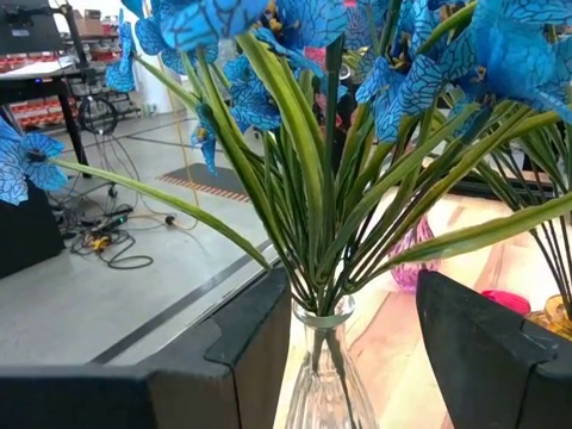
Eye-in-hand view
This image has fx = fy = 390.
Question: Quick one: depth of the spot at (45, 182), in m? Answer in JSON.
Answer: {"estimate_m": 0.152}

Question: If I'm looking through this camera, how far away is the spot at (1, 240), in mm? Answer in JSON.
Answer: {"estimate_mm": 2159}

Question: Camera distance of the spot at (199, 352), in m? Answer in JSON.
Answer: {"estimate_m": 0.062}

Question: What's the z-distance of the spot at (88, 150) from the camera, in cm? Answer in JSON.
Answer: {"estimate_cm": 365.4}

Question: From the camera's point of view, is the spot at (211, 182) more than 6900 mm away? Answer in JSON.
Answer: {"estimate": false}

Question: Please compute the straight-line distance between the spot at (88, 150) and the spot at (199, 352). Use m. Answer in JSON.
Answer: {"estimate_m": 4.046}

